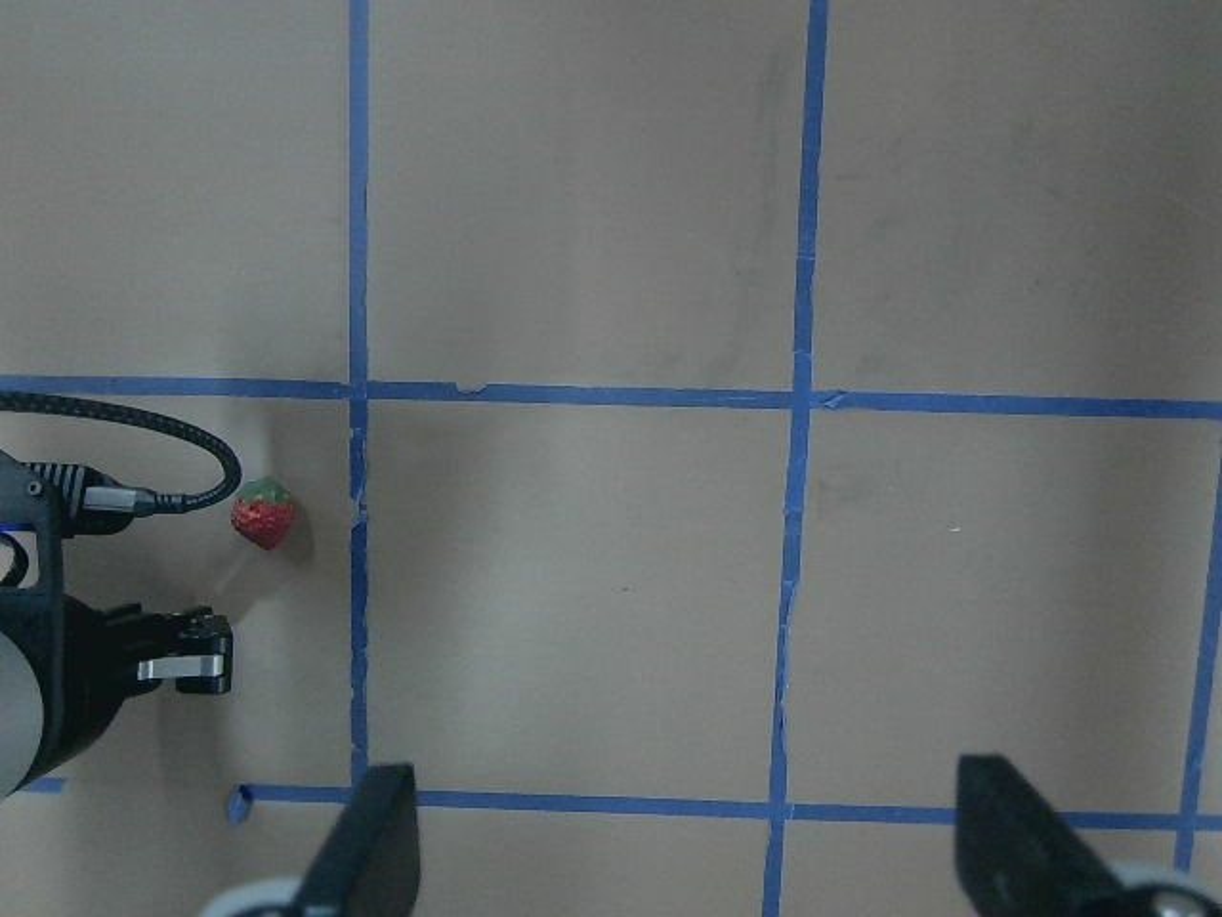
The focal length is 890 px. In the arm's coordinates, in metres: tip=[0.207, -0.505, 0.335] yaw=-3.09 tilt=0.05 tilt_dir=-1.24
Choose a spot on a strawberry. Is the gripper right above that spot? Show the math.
Strawberry: at (264, 507)
Where the gripper would land: (651, 534)
Offset right in the picture: about -0.204 m
Offset up in the picture: about 0.023 m
Picture right, in the arm's axes = (cos(yaw), sin(yaw)) = (cos(-3.09), sin(-3.09)) = (-0.999, -0.052)
Picture up, in the arm's axes = (-sin(yaw), cos(yaw)) = (0.052, -0.999)
Move = offset right * picture right + offset up * picture up = -0.204 * (-0.999, -0.052) + 0.023 * (0.052, -0.999) = (0.205, -0.012) m
New position = tip + move = (0.207, -0.505) + (0.205, -0.012) = (0.412, -0.517) m
Distance to move = sqrt(0.205^2 + (-0.012)^2) = 0.205 m
Lined up (within 0.02 m)? 0.205 >= 0.02, so no
